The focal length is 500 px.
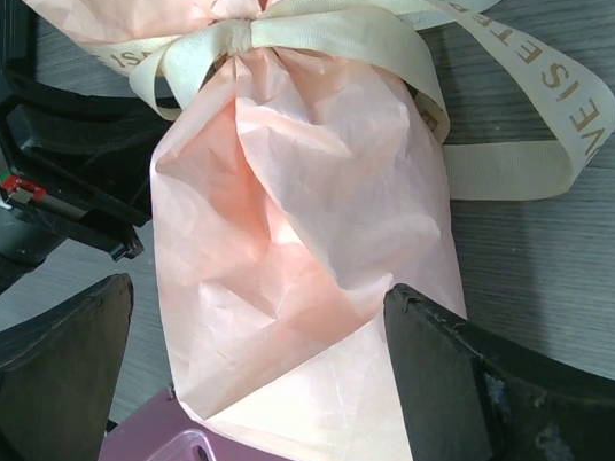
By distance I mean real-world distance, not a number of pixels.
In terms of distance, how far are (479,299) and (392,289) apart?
0.371ft

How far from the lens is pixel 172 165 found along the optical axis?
173mm

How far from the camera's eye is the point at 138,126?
0.249m

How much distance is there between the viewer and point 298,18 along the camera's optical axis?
0.608ft

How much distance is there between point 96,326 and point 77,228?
5.56 inches

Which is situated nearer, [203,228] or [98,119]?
[203,228]

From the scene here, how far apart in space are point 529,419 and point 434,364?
38 millimetres

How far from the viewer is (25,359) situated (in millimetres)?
80

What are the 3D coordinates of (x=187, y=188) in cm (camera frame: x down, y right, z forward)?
(-1.5, -4.2, 17.1)

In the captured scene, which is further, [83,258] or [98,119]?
[83,258]

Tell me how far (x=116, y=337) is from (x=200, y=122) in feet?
0.256

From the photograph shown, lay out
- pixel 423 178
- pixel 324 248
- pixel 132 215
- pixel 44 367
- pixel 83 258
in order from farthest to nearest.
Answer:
pixel 83 258, pixel 132 215, pixel 423 178, pixel 324 248, pixel 44 367

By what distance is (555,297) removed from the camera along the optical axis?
0.219m

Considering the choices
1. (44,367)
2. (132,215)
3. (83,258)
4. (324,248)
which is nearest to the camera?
(44,367)

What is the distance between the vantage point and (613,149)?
0.196 meters

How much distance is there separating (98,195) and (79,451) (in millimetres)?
164

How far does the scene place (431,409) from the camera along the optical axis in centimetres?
10.9

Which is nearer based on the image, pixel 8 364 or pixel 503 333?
pixel 8 364

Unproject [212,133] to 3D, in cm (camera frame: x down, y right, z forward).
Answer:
(-3.4, -3.3, 17.2)

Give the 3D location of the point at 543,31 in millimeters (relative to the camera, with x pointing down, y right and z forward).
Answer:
(-77, 91, 199)

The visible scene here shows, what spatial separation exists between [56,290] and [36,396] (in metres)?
0.436

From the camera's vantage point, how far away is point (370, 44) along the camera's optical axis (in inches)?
7.39

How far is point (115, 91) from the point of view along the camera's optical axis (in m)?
0.349
